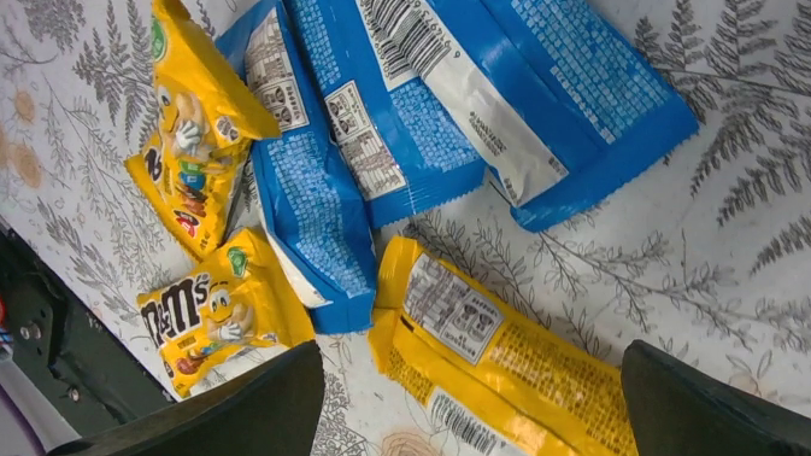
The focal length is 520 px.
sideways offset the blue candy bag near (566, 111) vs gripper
Right by 2.8 cm.

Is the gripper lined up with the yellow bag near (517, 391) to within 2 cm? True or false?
False.

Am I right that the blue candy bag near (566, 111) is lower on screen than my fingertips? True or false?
False.

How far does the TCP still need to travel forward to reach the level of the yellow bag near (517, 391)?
Around 0.8 cm.

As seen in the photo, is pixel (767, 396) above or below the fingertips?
Below.

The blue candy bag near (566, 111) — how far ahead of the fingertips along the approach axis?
Around 5.9 cm.

